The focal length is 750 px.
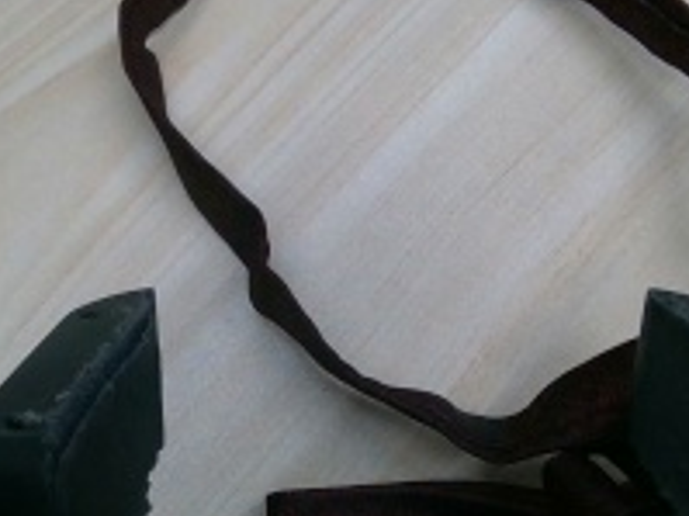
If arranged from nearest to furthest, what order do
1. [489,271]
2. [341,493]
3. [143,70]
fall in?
1. [341,493]
2. [489,271]
3. [143,70]

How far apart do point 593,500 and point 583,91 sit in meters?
0.10

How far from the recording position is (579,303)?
143mm

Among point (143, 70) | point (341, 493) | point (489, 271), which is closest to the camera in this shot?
point (341, 493)

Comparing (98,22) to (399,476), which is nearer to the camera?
(399,476)

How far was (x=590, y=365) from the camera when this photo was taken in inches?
5.15

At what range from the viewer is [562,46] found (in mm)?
170

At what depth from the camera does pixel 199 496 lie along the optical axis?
0.13 metres

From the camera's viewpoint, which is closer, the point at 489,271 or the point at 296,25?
the point at 489,271

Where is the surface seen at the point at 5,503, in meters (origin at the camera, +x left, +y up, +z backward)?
(0.030, -0.022, -0.065)

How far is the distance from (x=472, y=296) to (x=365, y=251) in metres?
0.02

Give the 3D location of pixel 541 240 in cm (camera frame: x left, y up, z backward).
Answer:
(-3.9, 0.3, -15.0)

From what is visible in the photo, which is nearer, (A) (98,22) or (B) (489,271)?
(B) (489,271)

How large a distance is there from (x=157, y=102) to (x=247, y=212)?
0.04 meters

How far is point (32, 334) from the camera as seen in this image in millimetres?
146

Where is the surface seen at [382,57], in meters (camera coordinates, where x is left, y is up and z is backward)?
(-0.008, 0.045, -0.171)

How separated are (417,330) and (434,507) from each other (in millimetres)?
34

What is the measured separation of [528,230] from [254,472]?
7.1cm

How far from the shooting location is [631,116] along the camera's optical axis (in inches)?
6.34

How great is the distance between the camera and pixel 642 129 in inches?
6.27

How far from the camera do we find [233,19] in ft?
0.59

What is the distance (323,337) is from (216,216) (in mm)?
34

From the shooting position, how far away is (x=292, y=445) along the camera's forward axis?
13.4 cm
